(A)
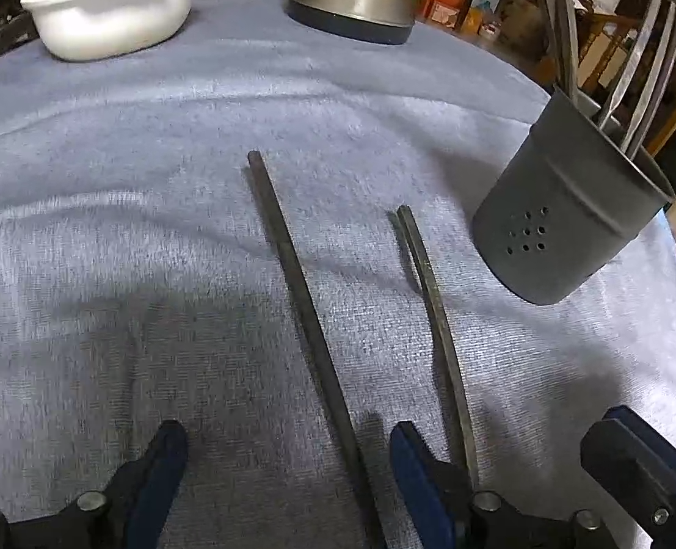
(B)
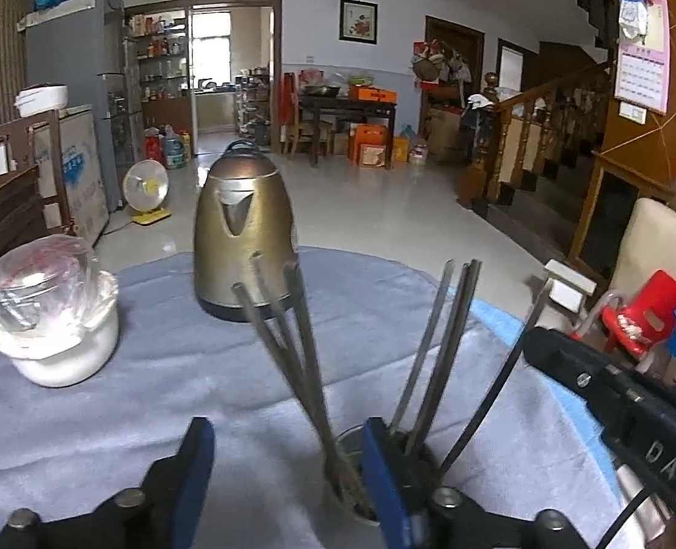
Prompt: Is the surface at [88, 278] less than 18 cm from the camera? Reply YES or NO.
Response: NO

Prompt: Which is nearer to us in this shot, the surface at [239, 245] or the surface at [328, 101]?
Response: surface at [239, 245]

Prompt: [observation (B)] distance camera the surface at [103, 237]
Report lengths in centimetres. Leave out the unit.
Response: 209.1

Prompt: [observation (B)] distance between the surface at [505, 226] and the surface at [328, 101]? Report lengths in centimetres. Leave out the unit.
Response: 224.0

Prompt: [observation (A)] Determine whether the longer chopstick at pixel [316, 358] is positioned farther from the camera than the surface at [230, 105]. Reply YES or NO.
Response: NO

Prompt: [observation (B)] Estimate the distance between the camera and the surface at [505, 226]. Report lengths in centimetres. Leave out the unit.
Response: 270.4

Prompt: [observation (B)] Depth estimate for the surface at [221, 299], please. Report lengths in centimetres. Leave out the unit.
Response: 48.2

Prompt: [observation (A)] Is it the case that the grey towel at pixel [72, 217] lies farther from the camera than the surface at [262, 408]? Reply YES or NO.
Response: YES

